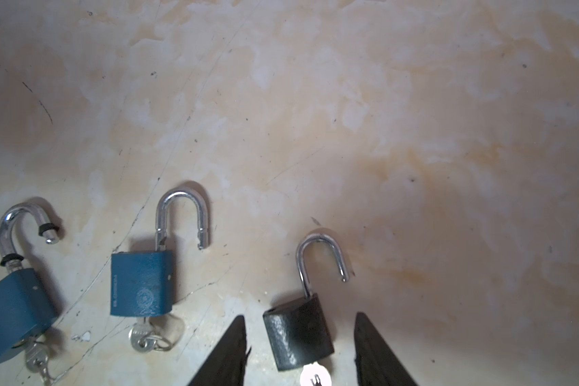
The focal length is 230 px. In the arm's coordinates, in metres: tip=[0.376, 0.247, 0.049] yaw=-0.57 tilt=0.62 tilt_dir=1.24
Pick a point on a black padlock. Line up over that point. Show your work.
Black padlock: pixel (297, 334)
Going straight down, the gripper lands at: (303, 310)
Offset right in the image ≈ -0.003 m
Offset up in the image ≈ -0.012 m
Image right, in the arm's axes = (cos(yaw), sin(yaw)) = (cos(-0.57), sin(-0.57)) = (0.842, -0.540)
Image up, in the arm's axes = (-sin(yaw), cos(yaw)) = (0.540, 0.842)
Move = offset right · image right + offset up · image up = -0.003 · (0.842, -0.540) + (-0.012) · (0.540, 0.842) = (-0.009, -0.008) m
Target = tip + move = (0.376, 0.247) + (-0.009, -0.008) = (0.367, 0.239) m
Distance to move = √((-0.009)² + (-0.008)²) = 0.012 m
Already lined up (within 0.02 m)? 0.012 < 0.02, so yes
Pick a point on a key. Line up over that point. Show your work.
Key: pixel (314, 380)
Going straight down, the gripper lands at: (303, 310)
Offset right in the image ≈ 0.004 m
Offset up in the image ≈ -0.038 m
Image right, in the arm's axes = (cos(yaw), sin(yaw)) = (cos(-0.57), sin(-0.57)) = (0.842, -0.540)
Image up, in the arm's axes = (-sin(yaw), cos(yaw)) = (0.540, 0.842)
Move = offset right · image right + offset up · image up = 0.004 · (0.842, -0.540) + (-0.038) · (0.540, 0.842) = (-0.017, -0.034) m
Target = tip + move = (0.376, 0.247) + (-0.017, -0.034) = (0.359, 0.213) m
Distance to move = √((-0.017)² + (-0.034)²) = 0.038 m
Already lined up (within 0.02 m)? 0.038 ≥ 0.02, so no
